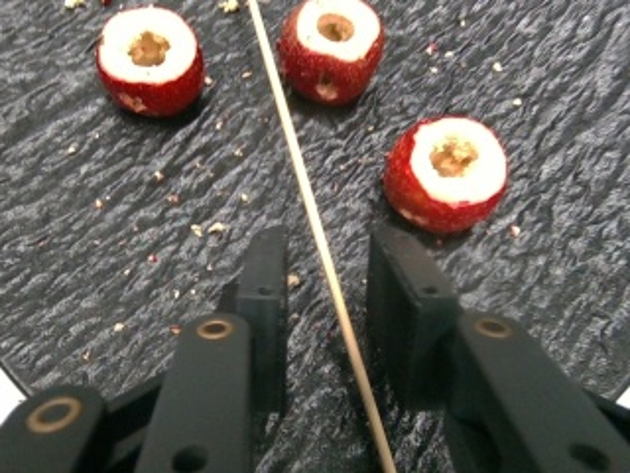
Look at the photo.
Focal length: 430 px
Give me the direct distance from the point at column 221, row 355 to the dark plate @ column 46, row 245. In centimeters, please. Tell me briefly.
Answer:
The point at column 221, row 355 and the dark plate @ column 46, row 245 are 7.2 cm apart.
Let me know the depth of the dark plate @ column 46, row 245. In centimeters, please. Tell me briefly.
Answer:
The dark plate @ column 46, row 245 appears at a camera distance of 10.6 cm.
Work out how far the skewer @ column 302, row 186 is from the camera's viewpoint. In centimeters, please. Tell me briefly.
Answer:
The skewer @ column 302, row 186 sits 12.2 cm from the camera.
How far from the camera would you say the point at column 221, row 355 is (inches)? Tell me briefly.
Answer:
The point at column 221, row 355 lies at roughly 2.5 in from the camera.
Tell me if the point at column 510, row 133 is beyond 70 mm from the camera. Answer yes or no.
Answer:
yes
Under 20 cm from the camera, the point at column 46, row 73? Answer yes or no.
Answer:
yes
